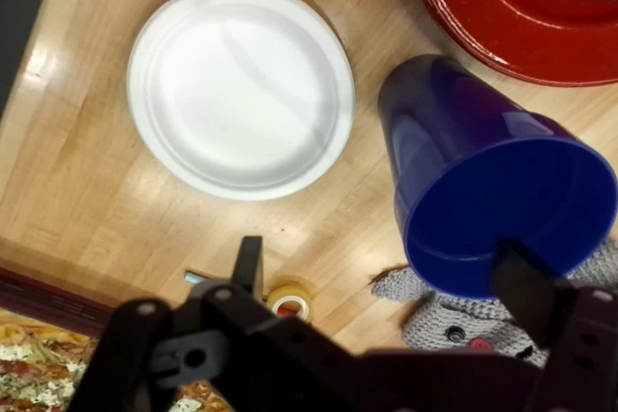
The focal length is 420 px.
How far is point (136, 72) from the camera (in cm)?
27.6
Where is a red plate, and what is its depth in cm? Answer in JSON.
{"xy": [554, 42], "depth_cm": 26.3}
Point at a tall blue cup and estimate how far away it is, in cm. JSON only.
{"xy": [500, 179], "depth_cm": 22.6}
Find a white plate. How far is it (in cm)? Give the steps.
Pixel: (241, 84)
Endpoints: (129, 100), (353, 100)
Apparent size = 353 - 129 = 224 px
Real size ≈ 15.3 cm
Depth = focal length * real size / apparent size = 420 * 15.3 / 224 = 28.7 cm
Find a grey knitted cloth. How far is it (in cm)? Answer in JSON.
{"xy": [442, 312], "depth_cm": 40.2}
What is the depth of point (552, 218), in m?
0.212
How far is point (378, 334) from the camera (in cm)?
45.8
